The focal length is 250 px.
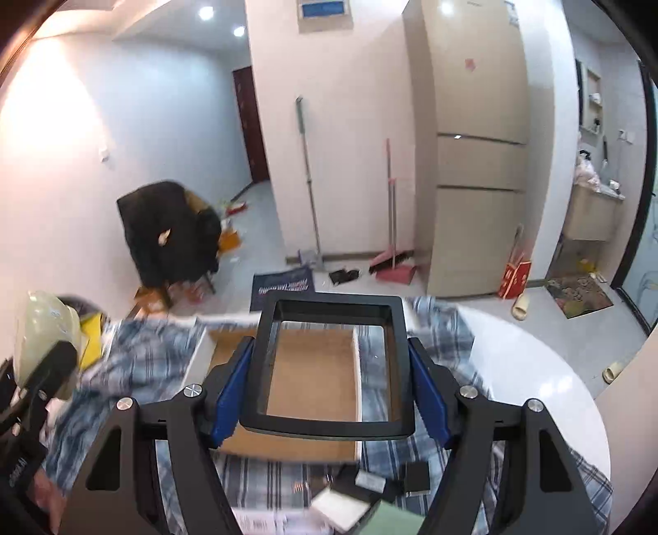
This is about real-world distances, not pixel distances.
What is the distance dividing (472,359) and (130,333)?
0.639 metres

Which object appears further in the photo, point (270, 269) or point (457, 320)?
point (270, 269)

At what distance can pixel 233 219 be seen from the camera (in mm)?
2902

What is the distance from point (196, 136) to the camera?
2.457 metres

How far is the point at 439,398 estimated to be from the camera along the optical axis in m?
0.072

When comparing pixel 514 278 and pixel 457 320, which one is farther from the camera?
pixel 514 278

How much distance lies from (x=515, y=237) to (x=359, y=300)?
1557 millimetres

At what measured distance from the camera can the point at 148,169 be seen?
68.67 inches

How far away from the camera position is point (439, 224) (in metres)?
1.166

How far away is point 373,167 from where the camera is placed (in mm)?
1469

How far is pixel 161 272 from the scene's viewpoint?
1.373 metres

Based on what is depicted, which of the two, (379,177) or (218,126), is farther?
(218,126)

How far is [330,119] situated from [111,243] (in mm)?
1808

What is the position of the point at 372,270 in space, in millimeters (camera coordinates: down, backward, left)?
(-26, -1649, -295)

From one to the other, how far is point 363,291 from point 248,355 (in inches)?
59.36

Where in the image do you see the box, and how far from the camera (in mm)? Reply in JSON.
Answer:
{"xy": [312, 370], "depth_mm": 345}

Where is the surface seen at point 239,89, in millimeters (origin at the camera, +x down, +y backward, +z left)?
(-3071, -3182, 1467)

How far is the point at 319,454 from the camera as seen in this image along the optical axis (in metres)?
0.241
